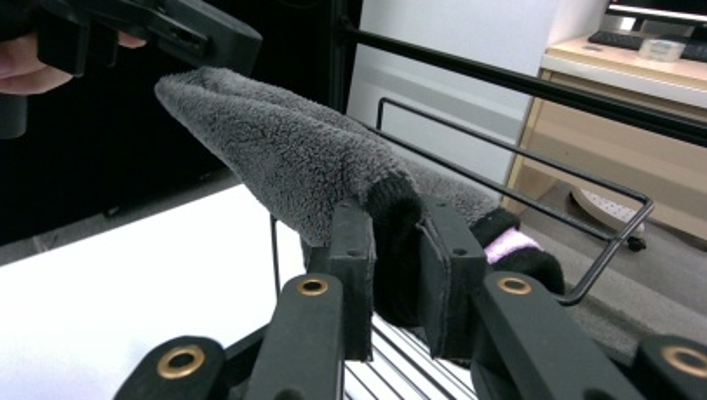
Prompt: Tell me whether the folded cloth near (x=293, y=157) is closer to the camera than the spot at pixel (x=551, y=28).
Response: Yes.

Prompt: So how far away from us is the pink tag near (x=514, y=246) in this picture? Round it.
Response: 9 cm.

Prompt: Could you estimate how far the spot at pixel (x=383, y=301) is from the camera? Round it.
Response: 10 cm.

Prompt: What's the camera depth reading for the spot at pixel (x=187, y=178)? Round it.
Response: 159 cm.

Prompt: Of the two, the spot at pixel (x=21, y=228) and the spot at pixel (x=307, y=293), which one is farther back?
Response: The spot at pixel (x=21, y=228).

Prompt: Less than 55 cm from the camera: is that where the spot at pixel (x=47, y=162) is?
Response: No.

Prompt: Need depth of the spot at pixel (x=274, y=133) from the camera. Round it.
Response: 13 cm.

